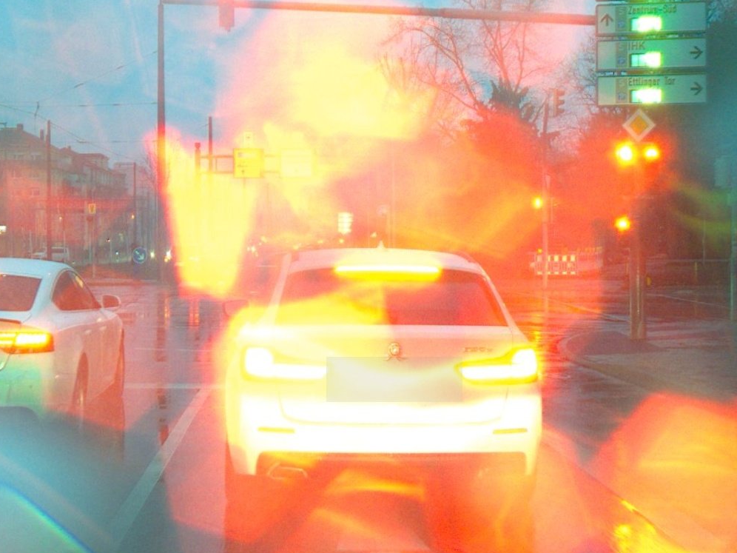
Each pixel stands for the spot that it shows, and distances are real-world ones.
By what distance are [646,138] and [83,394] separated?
13244 mm

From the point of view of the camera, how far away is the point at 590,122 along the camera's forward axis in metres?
20.1

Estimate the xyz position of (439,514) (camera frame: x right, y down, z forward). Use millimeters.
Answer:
(364, 1158, 6141)

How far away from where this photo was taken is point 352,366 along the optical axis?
247 inches

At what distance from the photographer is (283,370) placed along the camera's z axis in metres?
6.21

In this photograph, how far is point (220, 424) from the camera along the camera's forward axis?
6.20m

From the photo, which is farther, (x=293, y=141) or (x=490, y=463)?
(x=293, y=141)

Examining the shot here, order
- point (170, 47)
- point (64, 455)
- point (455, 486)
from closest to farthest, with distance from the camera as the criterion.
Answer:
1. point (455, 486)
2. point (64, 455)
3. point (170, 47)

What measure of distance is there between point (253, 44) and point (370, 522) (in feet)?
221

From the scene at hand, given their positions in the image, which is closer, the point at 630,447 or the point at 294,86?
the point at 630,447

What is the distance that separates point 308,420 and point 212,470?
1.78 ft

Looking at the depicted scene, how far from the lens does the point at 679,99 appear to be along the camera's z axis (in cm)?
1978

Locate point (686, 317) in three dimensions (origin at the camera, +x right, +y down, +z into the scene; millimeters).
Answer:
(1629, 200, 6189)

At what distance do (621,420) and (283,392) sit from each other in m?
1.75

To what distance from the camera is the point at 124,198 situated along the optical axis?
51.8 metres

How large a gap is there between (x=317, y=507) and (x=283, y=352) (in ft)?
2.57

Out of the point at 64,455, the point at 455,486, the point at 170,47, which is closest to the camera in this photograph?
the point at 455,486

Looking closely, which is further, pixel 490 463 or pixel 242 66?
pixel 242 66

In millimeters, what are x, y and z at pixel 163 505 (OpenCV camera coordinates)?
(-1064, 1128, 6166)

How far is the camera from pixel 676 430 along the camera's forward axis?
6.10 meters

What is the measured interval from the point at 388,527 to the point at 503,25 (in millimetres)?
15080

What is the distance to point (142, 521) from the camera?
636cm

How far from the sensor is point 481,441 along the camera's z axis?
20.3 feet
